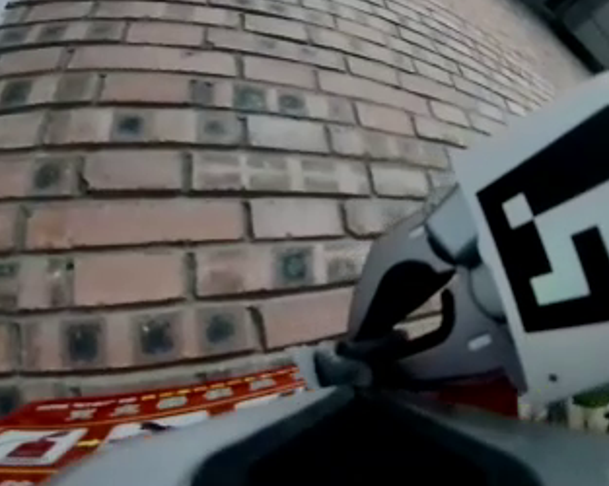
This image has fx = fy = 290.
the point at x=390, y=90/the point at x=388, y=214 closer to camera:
the point at x=388, y=214
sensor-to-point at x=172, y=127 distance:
333 millimetres
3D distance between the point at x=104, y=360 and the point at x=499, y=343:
314 millimetres
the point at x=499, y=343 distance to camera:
108 millimetres
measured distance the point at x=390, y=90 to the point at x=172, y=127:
379 millimetres
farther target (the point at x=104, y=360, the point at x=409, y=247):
the point at x=104, y=360
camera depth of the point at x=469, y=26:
778 millimetres
